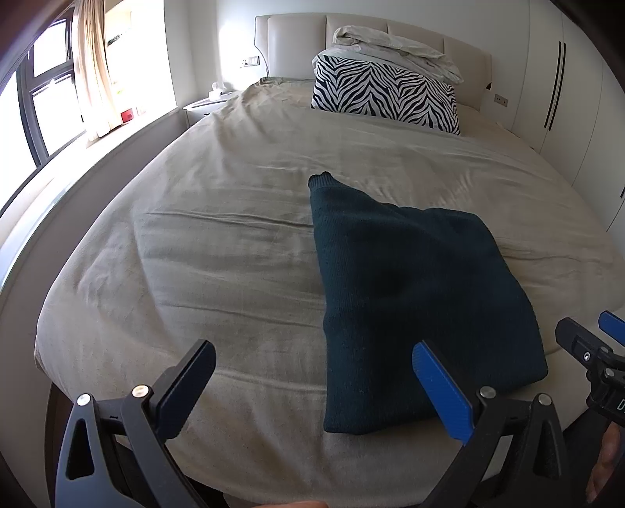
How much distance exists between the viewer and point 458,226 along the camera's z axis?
272 millimetres

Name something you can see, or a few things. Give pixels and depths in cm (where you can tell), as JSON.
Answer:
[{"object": "dark teal knit garment", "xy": [410, 297], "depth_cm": 19.7}, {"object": "curtain", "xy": [90, 67]}, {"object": "beige bed", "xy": [234, 249], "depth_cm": 28.1}]

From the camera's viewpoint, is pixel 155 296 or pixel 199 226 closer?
pixel 155 296

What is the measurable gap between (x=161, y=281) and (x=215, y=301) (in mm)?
85

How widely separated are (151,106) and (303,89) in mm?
1246

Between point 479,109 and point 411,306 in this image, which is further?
point 479,109

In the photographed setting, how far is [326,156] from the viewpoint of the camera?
17.82 inches

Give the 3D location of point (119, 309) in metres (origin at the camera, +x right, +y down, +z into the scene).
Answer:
(-0.237, 0.049, 0.221)

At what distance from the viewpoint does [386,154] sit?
474 mm

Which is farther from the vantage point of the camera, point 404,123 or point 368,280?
point 404,123

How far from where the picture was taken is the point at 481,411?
2.15 inches

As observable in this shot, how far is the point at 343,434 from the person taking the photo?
0.525 ft

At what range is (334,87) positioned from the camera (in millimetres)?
703

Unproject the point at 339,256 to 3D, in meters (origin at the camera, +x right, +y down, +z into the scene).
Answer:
(0.024, -0.012, 0.215)

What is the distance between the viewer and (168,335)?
209 millimetres

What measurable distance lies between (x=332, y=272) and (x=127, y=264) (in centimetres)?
28.3

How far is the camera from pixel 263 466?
0.460 ft

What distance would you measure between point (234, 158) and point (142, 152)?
1.226m
